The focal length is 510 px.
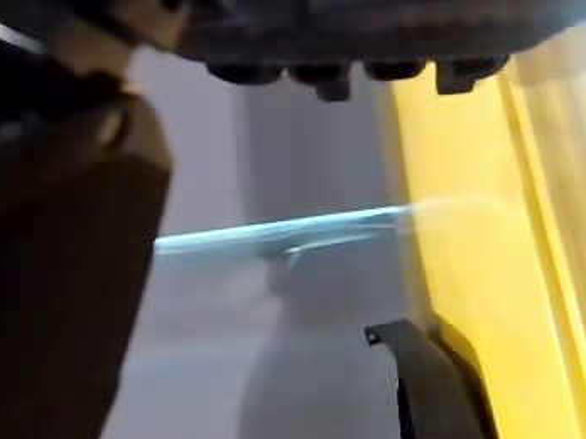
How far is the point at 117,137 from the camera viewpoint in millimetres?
60

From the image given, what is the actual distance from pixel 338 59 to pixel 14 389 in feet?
0.19

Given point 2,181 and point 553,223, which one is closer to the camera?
point 2,181

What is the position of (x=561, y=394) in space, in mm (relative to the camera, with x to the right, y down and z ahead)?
(74, 48, 146)

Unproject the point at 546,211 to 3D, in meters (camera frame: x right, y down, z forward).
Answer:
(0.070, -0.002, 0.141)

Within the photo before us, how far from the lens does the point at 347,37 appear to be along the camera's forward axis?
0.07 meters

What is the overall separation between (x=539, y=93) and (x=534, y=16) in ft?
0.30

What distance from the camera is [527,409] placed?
18.0cm

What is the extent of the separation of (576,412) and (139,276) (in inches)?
4.90

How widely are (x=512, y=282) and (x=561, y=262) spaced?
0.03 metres

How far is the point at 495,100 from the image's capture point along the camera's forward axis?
0.530 ft

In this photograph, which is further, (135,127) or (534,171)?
(534,171)

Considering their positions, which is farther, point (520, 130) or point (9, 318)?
point (520, 130)

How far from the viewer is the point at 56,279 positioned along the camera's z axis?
57mm

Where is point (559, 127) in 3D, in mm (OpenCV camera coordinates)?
(75, -26, 141)

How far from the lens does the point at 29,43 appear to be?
5.4 centimetres

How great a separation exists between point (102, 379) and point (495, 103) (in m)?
0.14

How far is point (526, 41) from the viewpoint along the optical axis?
0.225 feet

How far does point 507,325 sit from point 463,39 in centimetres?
14.5

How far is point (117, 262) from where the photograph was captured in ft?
0.21

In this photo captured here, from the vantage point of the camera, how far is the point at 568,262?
0.14 metres

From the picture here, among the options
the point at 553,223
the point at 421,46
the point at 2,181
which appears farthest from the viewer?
the point at 553,223

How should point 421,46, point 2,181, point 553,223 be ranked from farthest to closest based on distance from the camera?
point 553,223 → point 421,46 → point 2,181
